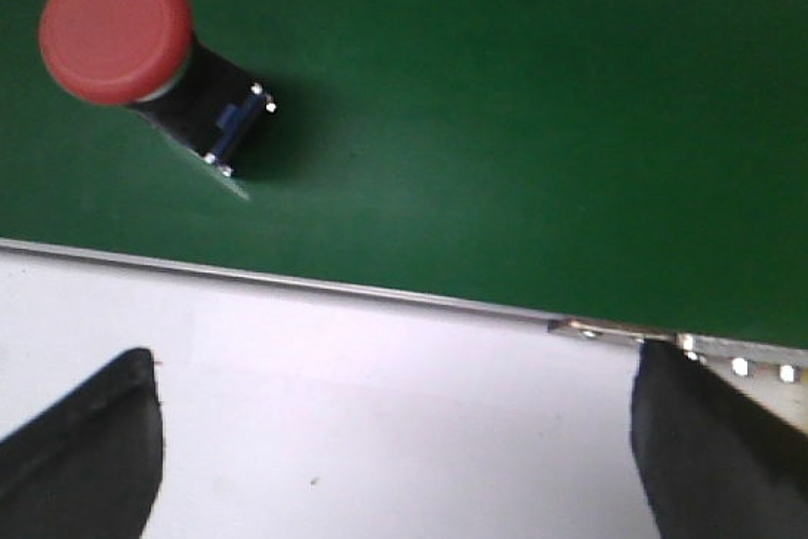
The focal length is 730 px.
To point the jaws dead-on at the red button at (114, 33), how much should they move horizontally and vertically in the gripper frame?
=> To center the red button at (114, 33) on the tool axis, the gripper moves 0.068 meters to the left and 0.048 meters up.
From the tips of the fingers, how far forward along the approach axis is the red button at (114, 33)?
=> Roughly 0.075 meters ahead of the tips.
